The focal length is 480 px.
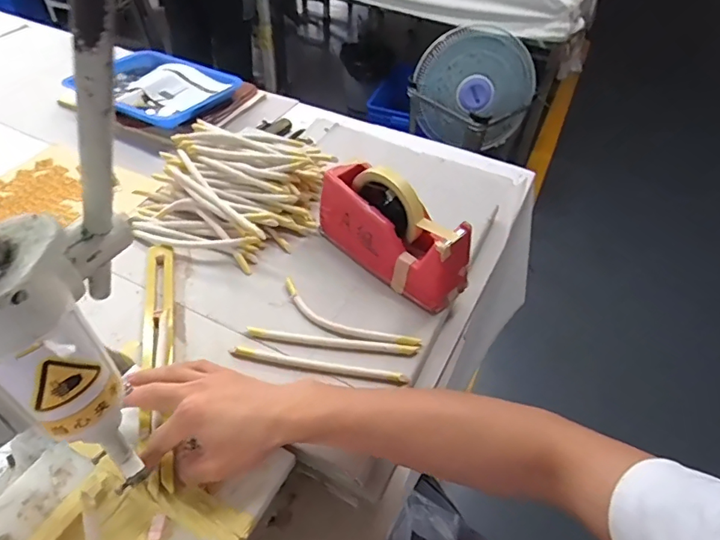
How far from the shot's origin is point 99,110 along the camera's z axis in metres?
0.24

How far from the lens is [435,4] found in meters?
1.76

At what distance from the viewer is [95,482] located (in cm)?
41.4

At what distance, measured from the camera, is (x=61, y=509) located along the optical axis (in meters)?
0.40

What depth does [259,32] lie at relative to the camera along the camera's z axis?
1954mm

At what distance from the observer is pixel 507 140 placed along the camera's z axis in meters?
1.75

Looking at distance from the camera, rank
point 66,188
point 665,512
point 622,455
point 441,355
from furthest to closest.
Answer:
1. point 66,188
2. point 441,355
3. point 622,455
4. point 665,512

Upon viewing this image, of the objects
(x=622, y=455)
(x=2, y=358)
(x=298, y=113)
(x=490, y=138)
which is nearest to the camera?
(x=2, y=358)

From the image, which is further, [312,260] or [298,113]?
[298,113]

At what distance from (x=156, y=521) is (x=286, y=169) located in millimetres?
416

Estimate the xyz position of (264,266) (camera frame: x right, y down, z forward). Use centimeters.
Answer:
(-11.9, -0.4, 60.2)

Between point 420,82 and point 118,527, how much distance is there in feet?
4.92

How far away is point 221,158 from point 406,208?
0.917ft

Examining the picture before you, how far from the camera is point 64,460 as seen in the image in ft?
1.41

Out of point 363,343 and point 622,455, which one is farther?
point 363,343

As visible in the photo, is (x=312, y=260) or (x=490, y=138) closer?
(x=312, y=260)

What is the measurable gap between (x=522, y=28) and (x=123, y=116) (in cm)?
135.6

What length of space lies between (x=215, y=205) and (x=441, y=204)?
0.37 meters

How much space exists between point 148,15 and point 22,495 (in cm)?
227.6

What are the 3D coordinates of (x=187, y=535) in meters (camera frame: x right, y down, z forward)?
(-0.142, 0.218, 0.394)

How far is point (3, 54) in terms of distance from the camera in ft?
3.34

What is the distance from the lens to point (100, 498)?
40.3cm

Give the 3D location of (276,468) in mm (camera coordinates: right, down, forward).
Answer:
(-76, 180, 435)
